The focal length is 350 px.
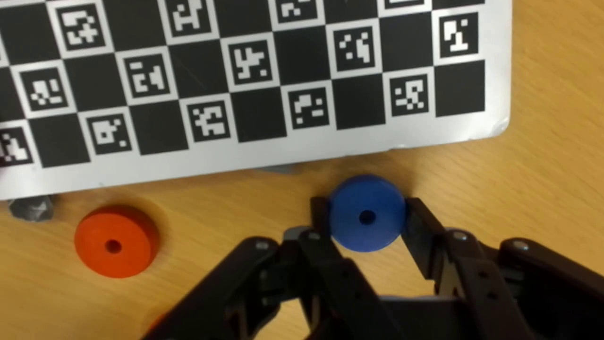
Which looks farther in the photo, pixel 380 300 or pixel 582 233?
pixel 582 233

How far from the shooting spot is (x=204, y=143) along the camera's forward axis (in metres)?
0.140

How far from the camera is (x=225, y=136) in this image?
0.456 feet

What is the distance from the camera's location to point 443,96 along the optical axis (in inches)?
5.39

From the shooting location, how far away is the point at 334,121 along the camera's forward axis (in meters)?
0.139

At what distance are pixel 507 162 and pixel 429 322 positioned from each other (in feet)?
0.376

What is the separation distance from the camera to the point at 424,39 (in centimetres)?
13.2

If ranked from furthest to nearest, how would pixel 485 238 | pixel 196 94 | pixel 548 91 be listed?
1. pixel 485 238
2. pixel 548 91
3. pixel 196 94

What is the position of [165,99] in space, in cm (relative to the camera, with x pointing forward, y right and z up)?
(13.5, -5.3, 2.8)

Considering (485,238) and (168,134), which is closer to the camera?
(168,134)

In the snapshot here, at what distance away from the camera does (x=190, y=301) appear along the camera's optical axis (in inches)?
3.59

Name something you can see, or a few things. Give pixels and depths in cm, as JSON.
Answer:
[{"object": "blue token", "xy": [367, 201], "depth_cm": 15.9}, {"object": "orange token", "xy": [113, 258], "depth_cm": 16.6}]

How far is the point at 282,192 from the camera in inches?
6.67

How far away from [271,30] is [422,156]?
0.297ft

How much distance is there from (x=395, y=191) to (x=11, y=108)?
0.526 feet

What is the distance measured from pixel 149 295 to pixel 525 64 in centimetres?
21.6

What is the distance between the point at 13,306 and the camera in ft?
0.604

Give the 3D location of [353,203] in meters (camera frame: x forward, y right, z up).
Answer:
(0.159, 0.024, -0.015)
